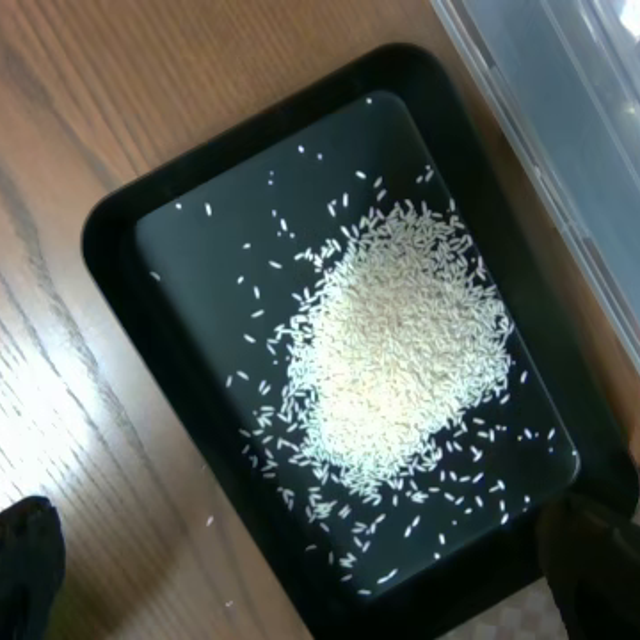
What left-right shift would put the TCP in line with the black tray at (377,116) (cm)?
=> right by 4.2 centimetres
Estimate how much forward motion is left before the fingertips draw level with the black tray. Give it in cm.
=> approx. 24.5 centimetres
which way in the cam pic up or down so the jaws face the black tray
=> up
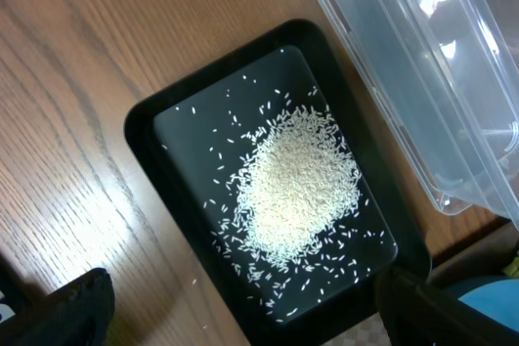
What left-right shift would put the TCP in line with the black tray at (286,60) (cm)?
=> right by 4.2 centimetres
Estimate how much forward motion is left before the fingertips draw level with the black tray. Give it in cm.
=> approx. 24.3 centimetres
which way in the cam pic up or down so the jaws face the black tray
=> up
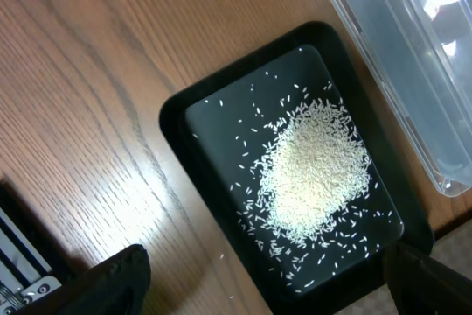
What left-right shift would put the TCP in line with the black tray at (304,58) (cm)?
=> right by 4.2 centimetres
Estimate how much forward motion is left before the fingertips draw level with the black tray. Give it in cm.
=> approx. 24.5 centimetres
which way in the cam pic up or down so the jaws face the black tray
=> up
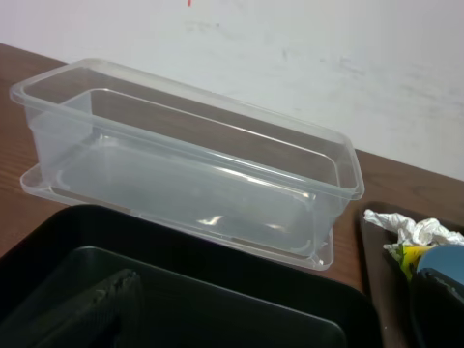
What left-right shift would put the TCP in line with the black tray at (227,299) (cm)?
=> left by 4.1 centimetres
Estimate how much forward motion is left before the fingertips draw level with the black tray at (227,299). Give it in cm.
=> approx. 12.3 centimetres
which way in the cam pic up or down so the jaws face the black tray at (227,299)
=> down
